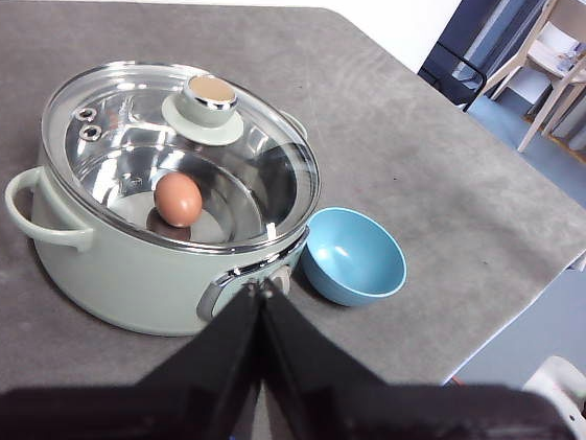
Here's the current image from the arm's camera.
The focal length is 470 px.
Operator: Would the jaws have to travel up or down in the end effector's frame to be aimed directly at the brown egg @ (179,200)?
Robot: Down.
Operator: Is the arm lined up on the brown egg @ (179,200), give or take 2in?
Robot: No.
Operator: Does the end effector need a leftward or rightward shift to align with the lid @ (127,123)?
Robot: Left.
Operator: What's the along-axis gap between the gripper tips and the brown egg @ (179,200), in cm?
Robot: 29cm.
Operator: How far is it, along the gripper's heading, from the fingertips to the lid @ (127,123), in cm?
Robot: 34cm.
